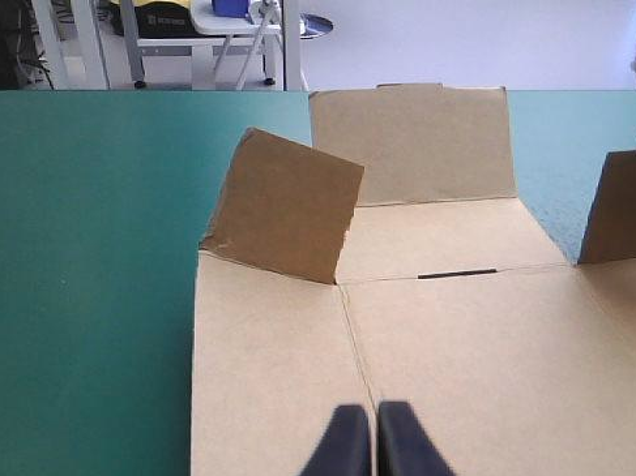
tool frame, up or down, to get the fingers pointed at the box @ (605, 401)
down
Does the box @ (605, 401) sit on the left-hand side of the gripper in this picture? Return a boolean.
False
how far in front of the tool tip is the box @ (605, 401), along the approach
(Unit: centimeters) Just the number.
22.9
